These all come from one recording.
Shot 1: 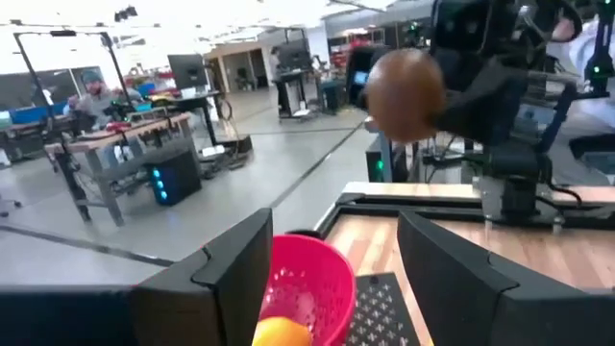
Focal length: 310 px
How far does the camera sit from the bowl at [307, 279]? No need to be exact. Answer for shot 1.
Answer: 0.3 meters.
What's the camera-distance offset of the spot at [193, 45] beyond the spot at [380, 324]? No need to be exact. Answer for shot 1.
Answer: 5.3 meters.
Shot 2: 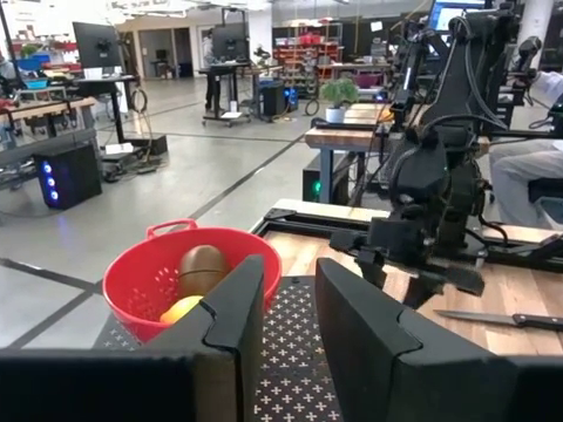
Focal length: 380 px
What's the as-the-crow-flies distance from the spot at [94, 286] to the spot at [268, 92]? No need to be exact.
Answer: 4.8 meters.
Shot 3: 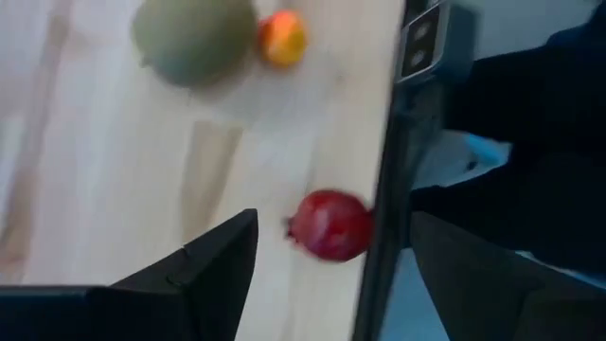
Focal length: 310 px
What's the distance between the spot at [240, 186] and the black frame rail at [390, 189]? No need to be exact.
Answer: 0.1 meters.
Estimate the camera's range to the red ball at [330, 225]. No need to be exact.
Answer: 0.2 meters.
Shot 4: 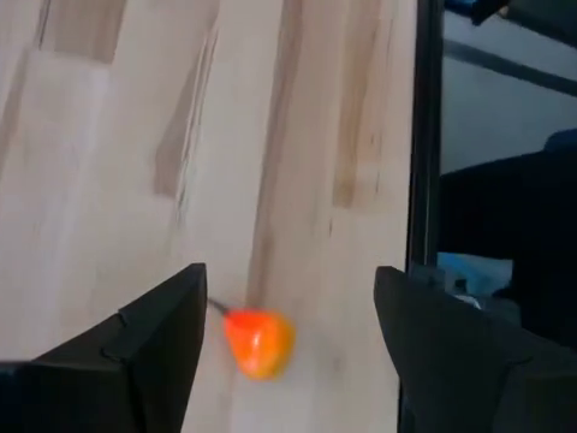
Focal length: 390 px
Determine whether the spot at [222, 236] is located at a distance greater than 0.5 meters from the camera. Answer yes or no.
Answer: No.
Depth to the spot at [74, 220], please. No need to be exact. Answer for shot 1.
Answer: 3.5 meters.
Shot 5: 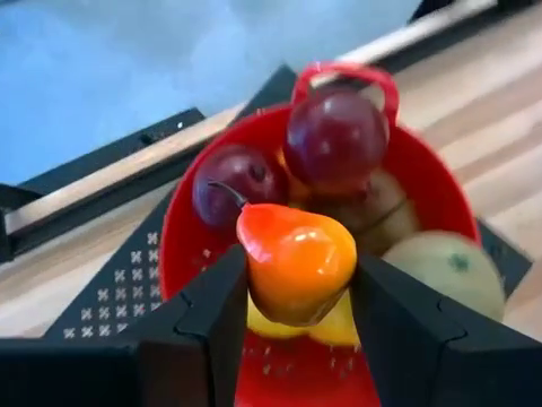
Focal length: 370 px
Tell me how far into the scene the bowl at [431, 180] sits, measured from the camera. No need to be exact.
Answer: 0.2 meters.
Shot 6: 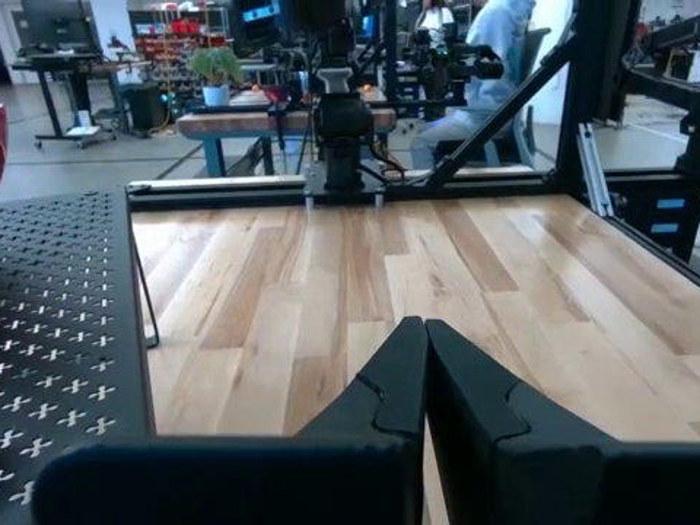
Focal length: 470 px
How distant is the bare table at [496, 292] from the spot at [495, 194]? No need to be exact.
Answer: 0.3 meters.
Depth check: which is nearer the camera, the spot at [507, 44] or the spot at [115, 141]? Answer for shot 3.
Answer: The spot at [115, 141].
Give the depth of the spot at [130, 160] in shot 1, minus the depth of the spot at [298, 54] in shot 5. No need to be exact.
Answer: 2.1 meters.
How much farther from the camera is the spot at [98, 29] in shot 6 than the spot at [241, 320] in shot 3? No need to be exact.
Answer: 4.5 meters.
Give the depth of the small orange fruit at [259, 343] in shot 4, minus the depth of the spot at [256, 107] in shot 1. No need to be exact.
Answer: -6.2 meters.
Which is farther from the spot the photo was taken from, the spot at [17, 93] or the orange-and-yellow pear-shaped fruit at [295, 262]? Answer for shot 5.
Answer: The spot at [17, 93].
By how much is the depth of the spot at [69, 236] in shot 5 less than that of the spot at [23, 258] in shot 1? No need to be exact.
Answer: 2.5 meters.
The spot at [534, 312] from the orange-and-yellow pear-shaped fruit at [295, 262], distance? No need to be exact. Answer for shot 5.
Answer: 0.4 meters.
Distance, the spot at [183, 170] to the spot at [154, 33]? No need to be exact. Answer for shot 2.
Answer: 3.1 meters.
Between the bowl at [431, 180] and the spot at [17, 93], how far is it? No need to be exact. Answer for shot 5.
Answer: 1.5 meters.
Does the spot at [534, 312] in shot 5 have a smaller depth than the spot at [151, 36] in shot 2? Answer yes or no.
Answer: Yes.
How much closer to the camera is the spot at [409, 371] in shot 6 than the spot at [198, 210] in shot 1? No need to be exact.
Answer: 3.1 meters.
